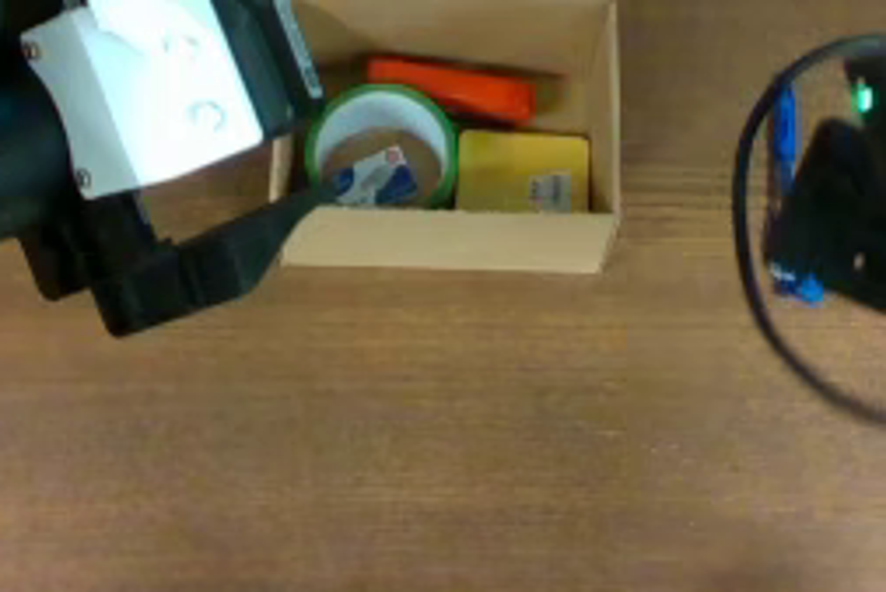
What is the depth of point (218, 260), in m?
0.489
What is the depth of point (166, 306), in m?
0.505
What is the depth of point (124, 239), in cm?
47.3
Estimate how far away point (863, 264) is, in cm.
63.2
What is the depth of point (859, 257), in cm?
63.2
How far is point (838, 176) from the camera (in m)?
0.650
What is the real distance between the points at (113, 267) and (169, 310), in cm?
3.0
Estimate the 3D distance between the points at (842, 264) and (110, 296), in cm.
29.0
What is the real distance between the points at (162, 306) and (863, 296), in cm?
28.8
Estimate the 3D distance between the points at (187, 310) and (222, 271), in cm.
1.9
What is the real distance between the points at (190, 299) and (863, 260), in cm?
28.1
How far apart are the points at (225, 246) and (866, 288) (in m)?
0.279
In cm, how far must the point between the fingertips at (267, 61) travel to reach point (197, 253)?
9.2
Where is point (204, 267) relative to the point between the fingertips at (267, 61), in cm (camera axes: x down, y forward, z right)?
6.8, -6.5, -1.4
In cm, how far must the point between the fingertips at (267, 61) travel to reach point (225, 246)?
9.5
